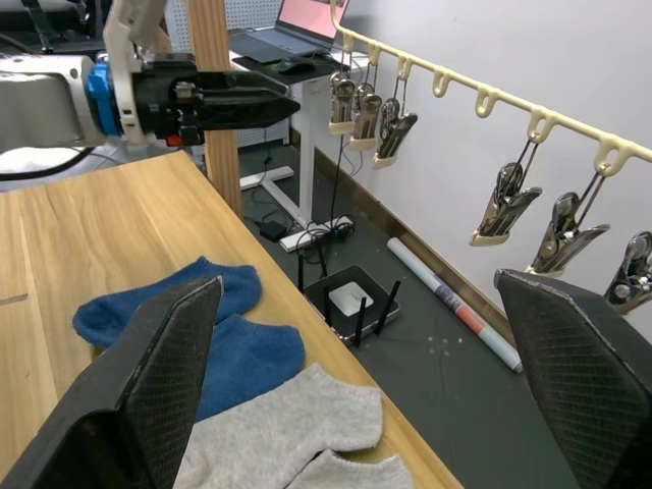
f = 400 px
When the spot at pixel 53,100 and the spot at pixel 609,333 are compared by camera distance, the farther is the spot at pixel 53,100.
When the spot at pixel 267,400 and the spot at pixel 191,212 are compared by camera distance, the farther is the spot at pixel 191,212.
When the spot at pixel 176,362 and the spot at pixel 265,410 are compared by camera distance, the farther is the spot at pixel 265,410.
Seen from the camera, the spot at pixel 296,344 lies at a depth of 39.2 centimeters.
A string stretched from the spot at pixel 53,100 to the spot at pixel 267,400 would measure 28.5 centimeters.
